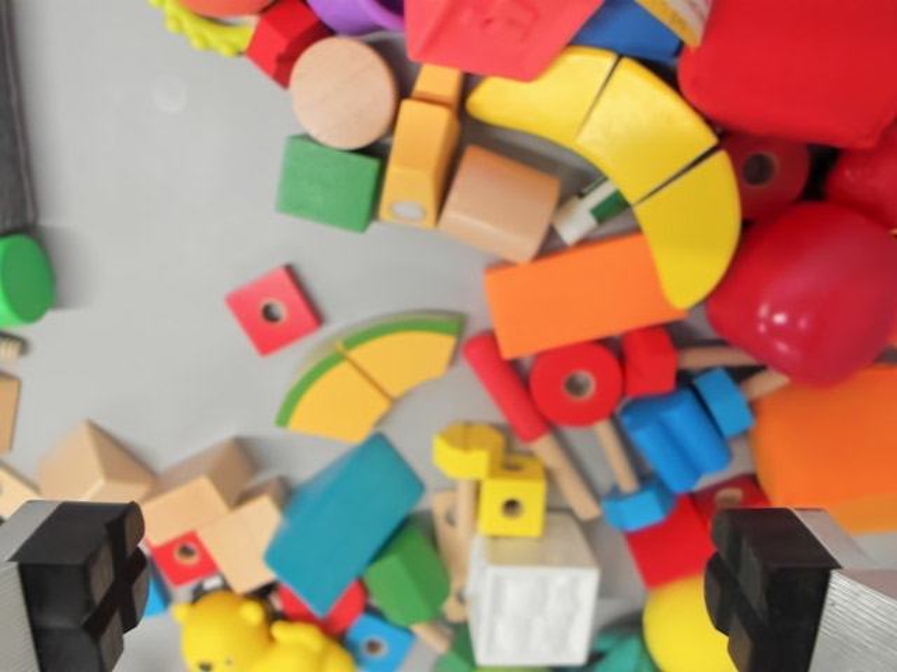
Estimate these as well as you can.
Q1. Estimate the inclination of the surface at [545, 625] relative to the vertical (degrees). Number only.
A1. 84

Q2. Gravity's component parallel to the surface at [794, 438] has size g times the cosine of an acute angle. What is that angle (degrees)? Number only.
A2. 41

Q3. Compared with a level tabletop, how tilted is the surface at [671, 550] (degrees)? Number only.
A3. 54

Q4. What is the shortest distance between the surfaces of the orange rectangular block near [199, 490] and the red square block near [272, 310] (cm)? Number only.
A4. 4.9

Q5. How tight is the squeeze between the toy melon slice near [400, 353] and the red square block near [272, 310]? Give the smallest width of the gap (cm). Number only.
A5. 1.4

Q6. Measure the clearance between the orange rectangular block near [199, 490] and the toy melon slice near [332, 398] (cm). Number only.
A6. 3.3

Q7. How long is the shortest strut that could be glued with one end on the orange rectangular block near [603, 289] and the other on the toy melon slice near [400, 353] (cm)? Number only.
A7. 1.6

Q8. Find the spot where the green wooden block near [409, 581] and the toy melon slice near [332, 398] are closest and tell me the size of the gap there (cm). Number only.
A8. 5.1

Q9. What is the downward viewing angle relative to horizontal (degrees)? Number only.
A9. 73

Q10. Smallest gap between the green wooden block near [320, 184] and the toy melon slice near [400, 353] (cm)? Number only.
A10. 4.6

